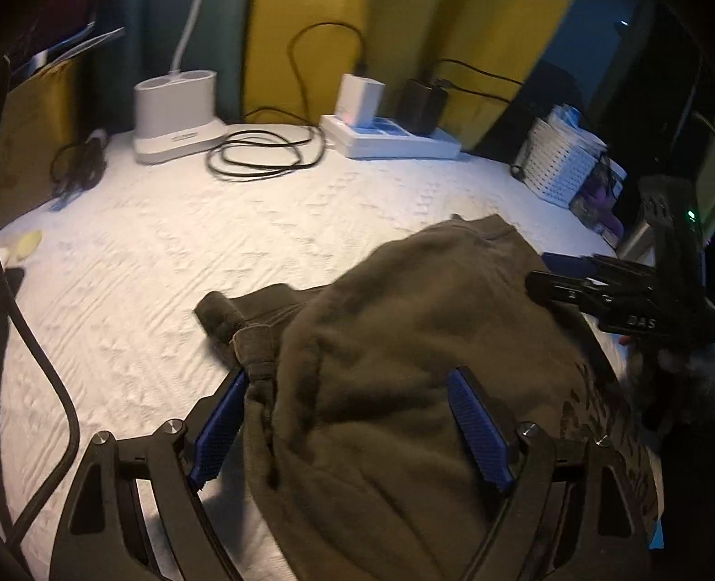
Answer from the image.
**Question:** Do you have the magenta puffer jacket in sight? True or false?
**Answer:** false

**Question:** How much distance separates the camera from the white textured bedspread located at 171,267? (in inches)
If something is missing from the image, reply N/A.
**Answer:** 5.5 in

**Question:** What is the depth value of the dark olive-brown garment located at 400,359? (in inches)
If something is missing from the image, reply N/A.
**Answer:** 4.6 in

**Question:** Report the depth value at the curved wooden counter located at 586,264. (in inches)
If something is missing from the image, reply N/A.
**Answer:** N/A

**Question:** Determine whether the spot at 388,271 is positioned at a distance of less than 3 in from the camera. True or false?
**Answer:** false

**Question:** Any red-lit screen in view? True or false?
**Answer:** false

